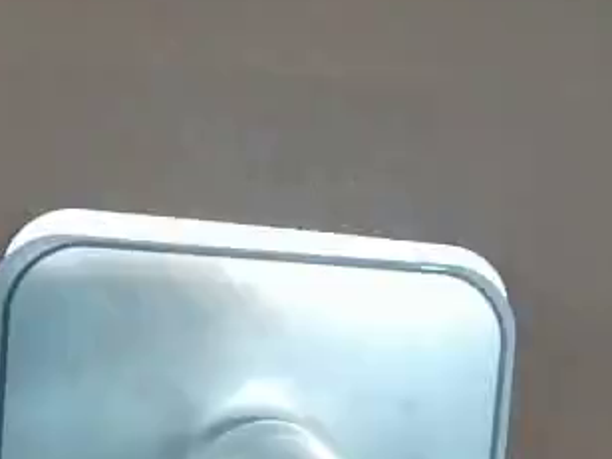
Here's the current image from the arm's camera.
**What's the range from the camera to the electronic scale at (241, 388) (millimeters)?**
About 200 millimeters.

**From the camera's point of view, how much farther is point (211, 142) than point (150, 281) (millimeters)?**
Around 35 millimeters, I think.

**Let me know the depth of point (525, 376). I need it in millimeters.**
About 250 millimeters.

**Report the depth value at point (78, 440). I need it in millimeters.**
Roughly 193 millimeters from the viewpoint.

**Let me know whether point (599, 277) is farther from the camera than 580 millimeters. (yes/no)**
no

**Is point (440, 144) or point (225, 281) the nearer one?**
I'd say point (225, 281).

